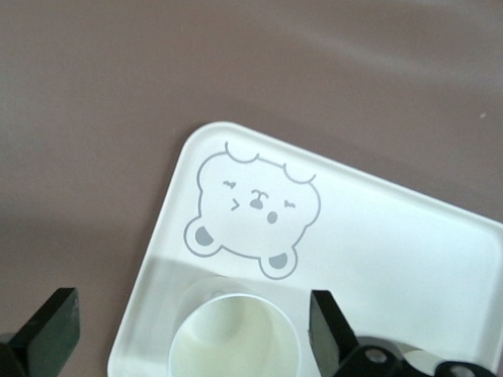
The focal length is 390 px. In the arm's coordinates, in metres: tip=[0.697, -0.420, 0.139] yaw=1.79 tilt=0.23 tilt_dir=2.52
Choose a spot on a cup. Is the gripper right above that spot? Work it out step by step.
Cup: pixel (234, 351)
Where the gripper would land: (175, 258)
Error right in the image ≈ 0.041 m
Error up in the image ≈ -0.065 m
Image right, in the arm's axes = (cos(yaw), sin(yaw)) = (cos(1.79), sin(1.79)) = (-0.217, 0.976)
Image up, in the arm's axes = (-sin(yaw), cos(yaw)) = (-0.976, -0.217)
Move = error right · image right + error up · image up = 0.041 · (-0.217, 0.976) + (-0.065) · (-0.976, -0.217) = (0.055, 0.054) m
Target = tip + move = (0.697, -0.420) + (0.055, 0.054) = (0.752, -0.366) m
Distance to move = √(0.055² + 0.054²) = 0.077 m
Lined up (within 0.02 m)? 0.077 ≥ 0.02, so no
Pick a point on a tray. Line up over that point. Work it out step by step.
Tray: pixel (421, 272)
Where the gripper would land: (175, 258)
Error right in the image ≈ 0.205 m
Error up in the image ≈ -0.022 m
Image right, in the arm's axes = (cos(yaw), sin(yaw)) = (cos(1.79), sin(1.79)) = (-0.217, 0.976)
Image up, in the arm's axes = (-sin(yaw), cos(yaw)) = (-0.976, -0.217)
Move = error right · image right + error up · image up = 0.205 · (-0.217, 0.976) + (-0.022) · (-0.976, -0.217) = (-0.023, 0.205) m
Target = tip + move = (0.697, -0.420) + (-0.023, 0.205) = (0.674, -0.215) m
Distance to move = √((-0.023)² + 0.205²) = 0.206 m
Lined up to begin with (within 0.02 m)? 0.206 ≥ 0.02, so no
